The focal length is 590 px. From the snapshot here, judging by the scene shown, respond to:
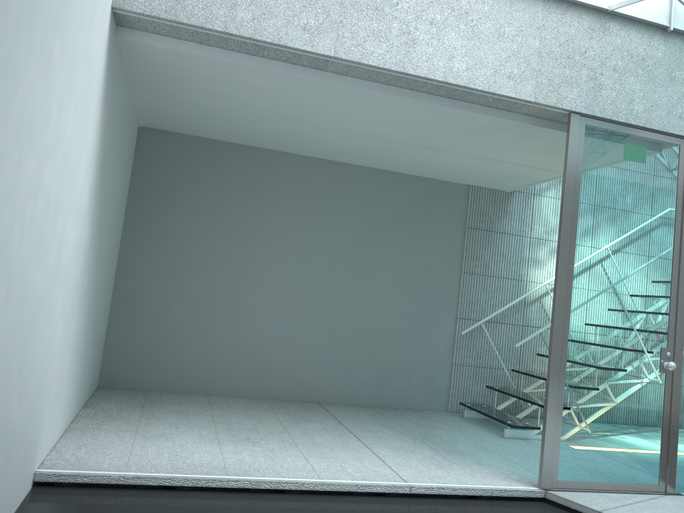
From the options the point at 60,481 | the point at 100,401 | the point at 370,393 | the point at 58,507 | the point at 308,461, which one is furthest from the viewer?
the point at 370,393

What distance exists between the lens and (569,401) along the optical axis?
3.19 meters

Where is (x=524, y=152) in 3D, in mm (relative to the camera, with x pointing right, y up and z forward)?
(1256, 573, 4069)

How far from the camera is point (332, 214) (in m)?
4.97

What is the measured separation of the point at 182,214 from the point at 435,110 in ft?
7.36

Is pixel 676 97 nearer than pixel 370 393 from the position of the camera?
Yes

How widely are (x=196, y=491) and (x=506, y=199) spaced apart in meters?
3.79

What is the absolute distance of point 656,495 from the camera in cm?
325

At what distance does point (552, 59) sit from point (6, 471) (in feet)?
10.4

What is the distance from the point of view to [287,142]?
15.0 ft

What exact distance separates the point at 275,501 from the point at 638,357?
2.14 metres

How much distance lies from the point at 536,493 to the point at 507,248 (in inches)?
104

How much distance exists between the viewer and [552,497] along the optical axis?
3.05 m

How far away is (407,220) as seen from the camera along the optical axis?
5139mm

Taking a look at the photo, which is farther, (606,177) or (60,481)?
(606,177)

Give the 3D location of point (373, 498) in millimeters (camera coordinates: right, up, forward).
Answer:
(148, -1254, 2827)

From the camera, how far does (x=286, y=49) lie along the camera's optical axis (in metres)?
2.91

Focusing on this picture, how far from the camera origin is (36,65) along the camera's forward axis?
1650mm

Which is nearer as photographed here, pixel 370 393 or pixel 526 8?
pixel 526 8

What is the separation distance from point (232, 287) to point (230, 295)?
0.07m

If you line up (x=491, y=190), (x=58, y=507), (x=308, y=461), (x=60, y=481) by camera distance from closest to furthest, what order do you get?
(x=58, y=507) → (x=60, y=481) → (x=308, y=461) → (x=491, y=190)

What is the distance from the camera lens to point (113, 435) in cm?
315

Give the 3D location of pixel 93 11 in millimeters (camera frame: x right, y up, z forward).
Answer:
(-968, 878, 2310)
